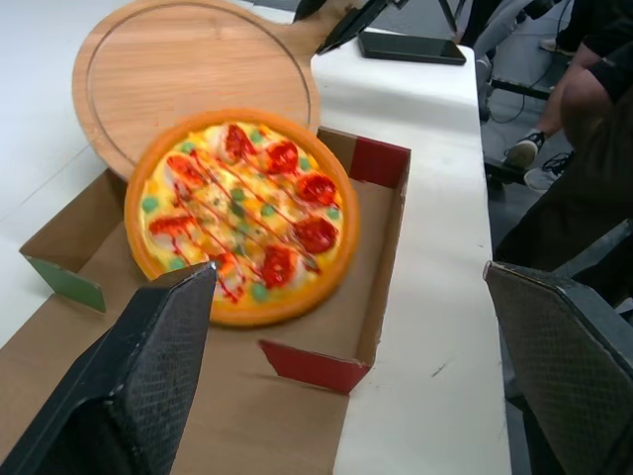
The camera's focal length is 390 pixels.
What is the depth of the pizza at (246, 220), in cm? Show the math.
Real size ~ 14.7 cm
Edges: (167, 149), (319, 284)
Size in the image = sqrt((319 - 167)**2 + (284 - 149)**2) = 203 px
Distance = focal length * real size / size in the image = 390 * 14.7 / 203 = 28.2 cm
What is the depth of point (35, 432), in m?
0.054
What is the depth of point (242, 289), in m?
0.261
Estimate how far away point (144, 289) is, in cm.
7.7
